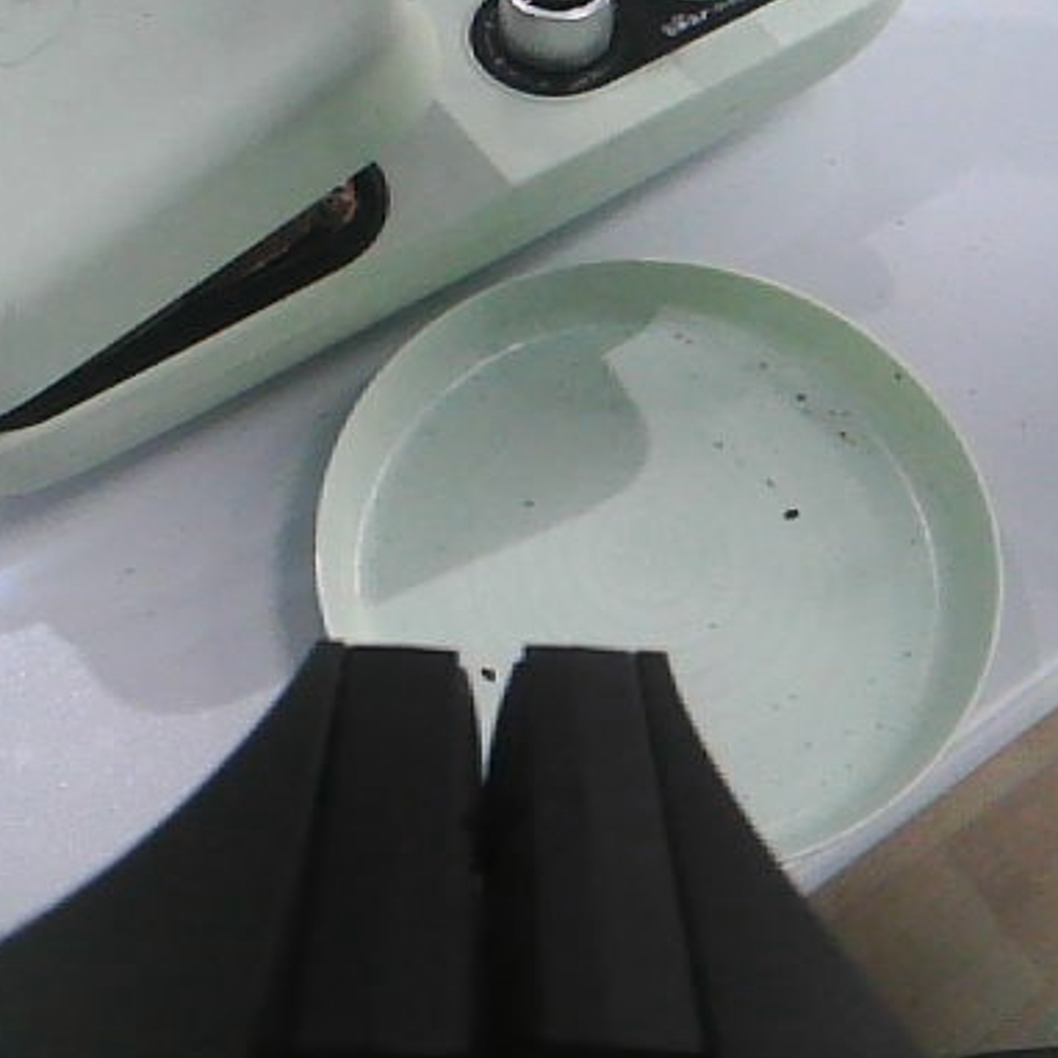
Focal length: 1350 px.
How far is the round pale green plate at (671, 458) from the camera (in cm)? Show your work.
True size ≈ 18.3 cm
Edge pixels: (371, 383), (983, 663)
Size in the image = √((983 - 371)² + (663 - 383)²) = 673 px
Distance from the camera = focal length · true size / size in the image = 1350 · 18.3 / 673 = 36.7 cm
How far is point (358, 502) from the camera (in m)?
0.387
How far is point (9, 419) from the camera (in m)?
0.341
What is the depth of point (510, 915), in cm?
8.4
